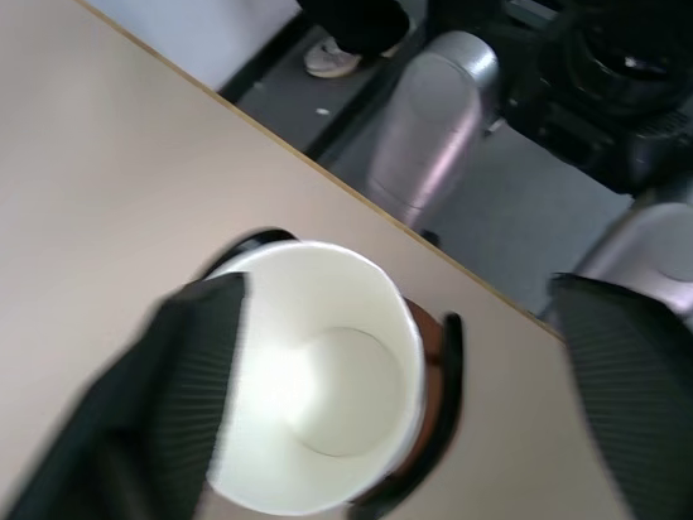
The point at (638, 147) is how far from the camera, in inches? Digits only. 11.7
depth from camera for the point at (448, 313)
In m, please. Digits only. 0.258
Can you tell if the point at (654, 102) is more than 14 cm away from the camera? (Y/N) Y
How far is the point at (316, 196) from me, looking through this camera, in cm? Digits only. 29.6
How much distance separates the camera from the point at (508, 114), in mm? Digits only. 363
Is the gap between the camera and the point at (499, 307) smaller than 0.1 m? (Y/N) N
